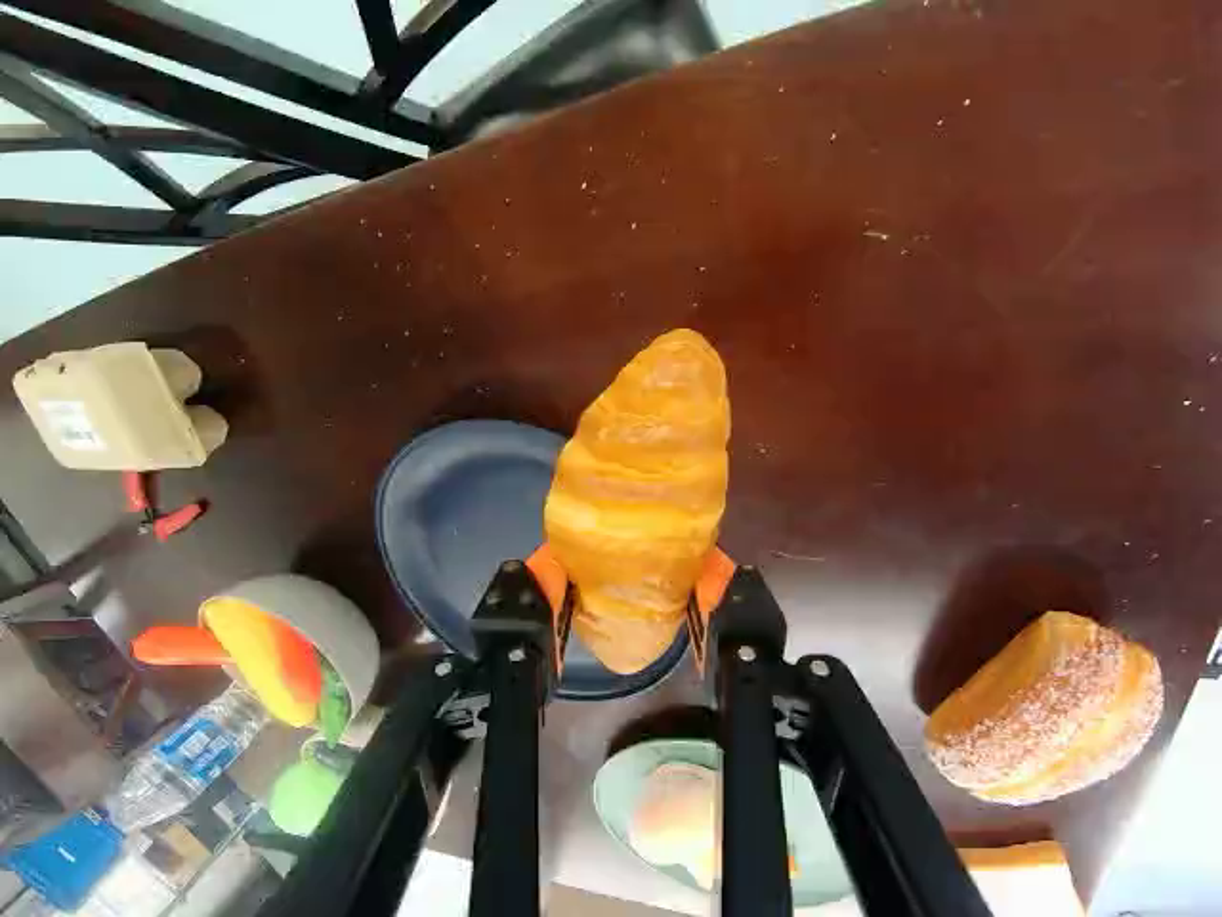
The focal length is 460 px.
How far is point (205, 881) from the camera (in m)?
2.617
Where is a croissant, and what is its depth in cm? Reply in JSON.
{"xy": [642, 461], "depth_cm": 13.8}
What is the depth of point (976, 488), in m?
0.236
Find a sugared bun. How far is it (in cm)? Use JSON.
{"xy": [1047, 717], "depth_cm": 22.8}
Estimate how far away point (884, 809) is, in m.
0.090
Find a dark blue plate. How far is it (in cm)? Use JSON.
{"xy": [455, 518], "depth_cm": 34.1}
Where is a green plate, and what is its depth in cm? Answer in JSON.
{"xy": [816, 856], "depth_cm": 40.5}
